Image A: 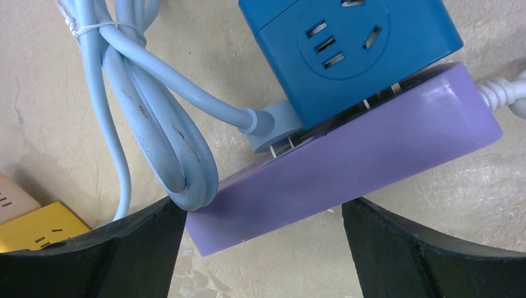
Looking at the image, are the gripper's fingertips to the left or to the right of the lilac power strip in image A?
Left
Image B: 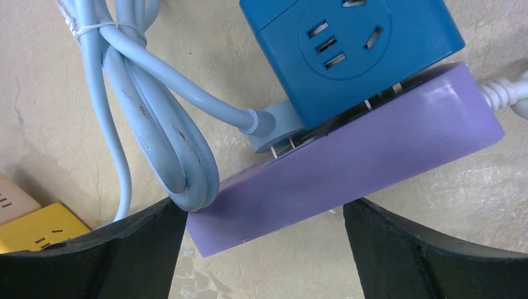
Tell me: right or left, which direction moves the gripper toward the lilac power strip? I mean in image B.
Right
